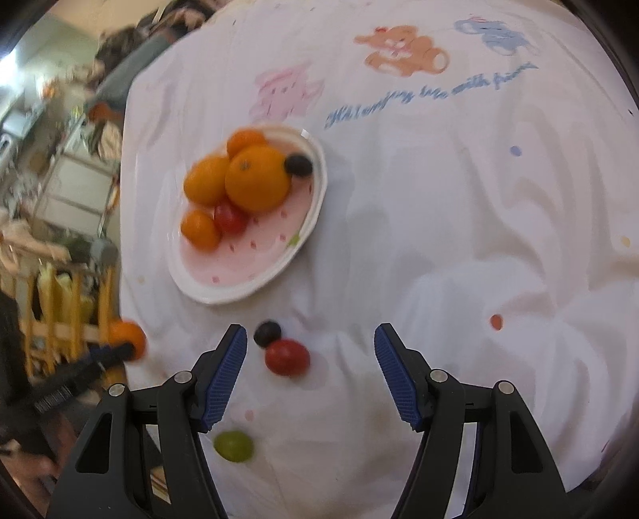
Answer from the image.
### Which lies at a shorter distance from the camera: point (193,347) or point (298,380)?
Point (298,380).

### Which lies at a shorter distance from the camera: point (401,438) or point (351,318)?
Point (401,438).

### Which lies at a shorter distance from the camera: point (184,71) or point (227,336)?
Point (227,336).

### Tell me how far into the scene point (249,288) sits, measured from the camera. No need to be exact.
It's about 7 inches away.

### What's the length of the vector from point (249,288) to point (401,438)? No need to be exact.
Around 6 inches, point to point.

